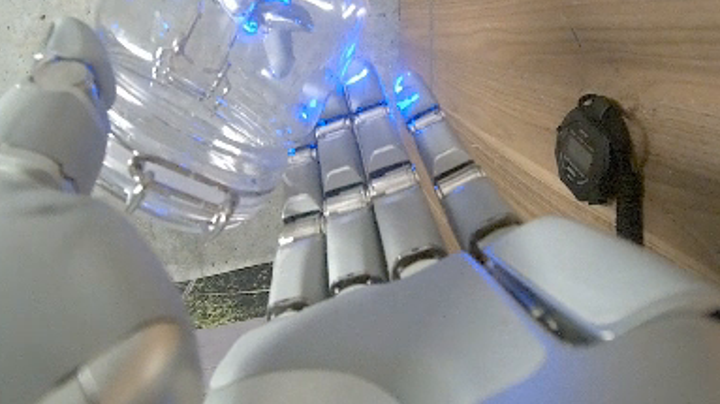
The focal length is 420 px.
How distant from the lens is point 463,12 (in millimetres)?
560

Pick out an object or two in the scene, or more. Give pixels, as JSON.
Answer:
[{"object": "clear glass jar", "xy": [217, 21]}]

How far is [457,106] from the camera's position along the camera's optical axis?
613mm

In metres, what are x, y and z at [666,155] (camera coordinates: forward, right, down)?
(0.266, 0.187, -0.027)

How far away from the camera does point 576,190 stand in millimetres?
331

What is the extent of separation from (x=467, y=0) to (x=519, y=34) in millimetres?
151

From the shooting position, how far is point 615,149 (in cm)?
29.1

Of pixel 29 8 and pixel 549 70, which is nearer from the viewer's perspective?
pixel 549 70

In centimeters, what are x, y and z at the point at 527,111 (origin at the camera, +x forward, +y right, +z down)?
(42.4, 16.5, -8.3)

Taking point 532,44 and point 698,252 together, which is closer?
point 698,252

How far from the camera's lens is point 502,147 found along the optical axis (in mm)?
486

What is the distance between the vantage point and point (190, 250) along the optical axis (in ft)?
3.286

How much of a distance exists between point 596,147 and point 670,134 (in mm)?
46

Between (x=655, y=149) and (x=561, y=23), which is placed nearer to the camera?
(x=655, y=149)

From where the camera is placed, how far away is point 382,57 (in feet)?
3.022

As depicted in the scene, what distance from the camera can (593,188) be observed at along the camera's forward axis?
1.026 feet

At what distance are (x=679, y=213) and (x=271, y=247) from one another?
869mm

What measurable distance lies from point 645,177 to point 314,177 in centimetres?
25.5
